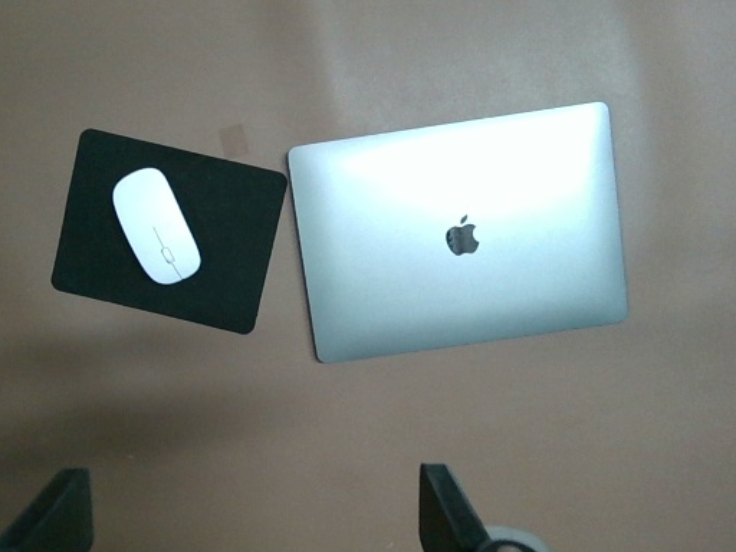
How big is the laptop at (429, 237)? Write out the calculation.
Actual size: about 30.1 cm
Edges: (303, 256), (617, 211)
Size in pixels = sqrt((617 - 303)^2 + (256 - 211)^2) = 317 px
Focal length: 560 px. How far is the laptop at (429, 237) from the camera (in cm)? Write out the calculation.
Distance from the camera = focal length * actual size / size in pixels = 560 * 30.1 / 317 = 53.2 cm
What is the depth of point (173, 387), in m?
0.556
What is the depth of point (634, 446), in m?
0.548
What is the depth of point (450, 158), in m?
0.523
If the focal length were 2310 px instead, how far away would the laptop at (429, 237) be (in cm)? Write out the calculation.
Distance from the camera = focal length * actual size / size in pixels = 2310 * 30.1 / 317 = 219.3 cm
